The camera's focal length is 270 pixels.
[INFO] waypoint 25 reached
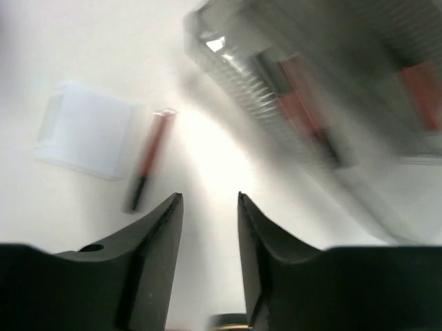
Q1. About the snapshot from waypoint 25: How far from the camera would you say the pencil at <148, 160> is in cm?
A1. I'd estimate 26.1 centimeters.

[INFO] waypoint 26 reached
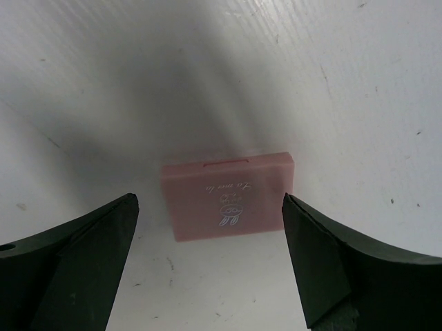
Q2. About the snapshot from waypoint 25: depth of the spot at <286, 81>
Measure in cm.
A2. Maybe 26.9 centimeters.

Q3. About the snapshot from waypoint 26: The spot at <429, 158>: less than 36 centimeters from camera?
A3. yes

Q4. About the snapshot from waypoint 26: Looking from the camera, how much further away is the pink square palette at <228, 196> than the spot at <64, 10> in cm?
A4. Looks like 5.1 centimeters.

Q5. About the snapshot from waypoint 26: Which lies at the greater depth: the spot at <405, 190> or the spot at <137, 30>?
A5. The spot at <405, 190> is farther.

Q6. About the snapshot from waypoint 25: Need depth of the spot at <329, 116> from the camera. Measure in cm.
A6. Somewhere near 27.5 centimeters.

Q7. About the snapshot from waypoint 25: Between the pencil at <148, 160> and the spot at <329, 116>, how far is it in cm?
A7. ~18.7 centimeters

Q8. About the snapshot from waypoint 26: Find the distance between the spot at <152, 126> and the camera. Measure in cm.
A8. Looks like 13.7 centimeters.

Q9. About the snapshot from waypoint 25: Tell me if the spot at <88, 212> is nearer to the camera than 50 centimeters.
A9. yes

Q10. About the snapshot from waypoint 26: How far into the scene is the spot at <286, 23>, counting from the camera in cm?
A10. Roughly 11.5 centimeters from the viewpoint.

